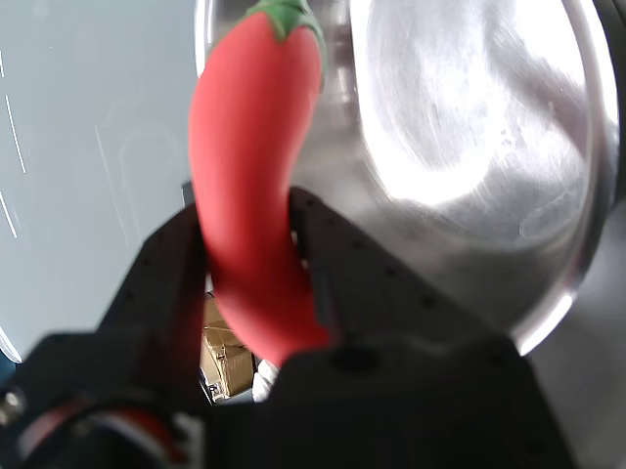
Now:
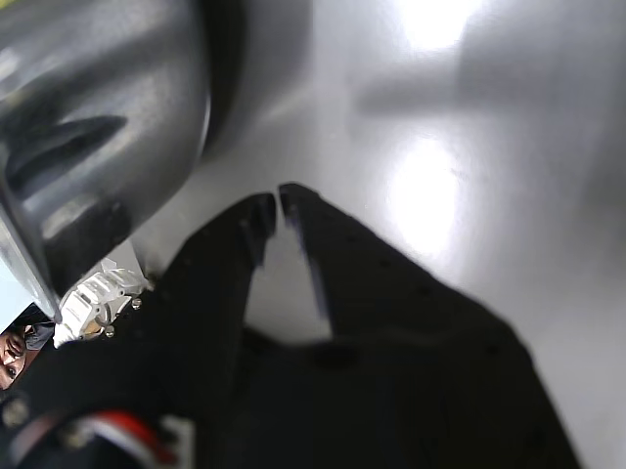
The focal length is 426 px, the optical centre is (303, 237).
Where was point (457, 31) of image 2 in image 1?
out of view
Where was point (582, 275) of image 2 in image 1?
out of view
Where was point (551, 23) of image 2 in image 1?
out of view
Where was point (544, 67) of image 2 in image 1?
out of view
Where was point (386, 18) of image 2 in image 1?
out of view
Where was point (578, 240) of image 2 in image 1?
out of view
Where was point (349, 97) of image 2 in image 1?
out of view
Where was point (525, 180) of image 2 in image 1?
out of view
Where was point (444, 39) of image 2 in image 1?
out of view
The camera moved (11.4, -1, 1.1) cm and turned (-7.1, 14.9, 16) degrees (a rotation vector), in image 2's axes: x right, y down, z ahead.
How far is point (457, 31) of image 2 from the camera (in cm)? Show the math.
In image 1: out of view, so can't triangulate
Depth by eye: about 9.5 cm
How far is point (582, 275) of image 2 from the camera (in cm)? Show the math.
In image 1: out of view, so can't triangulate
Depth by eye: about 11.6 cm
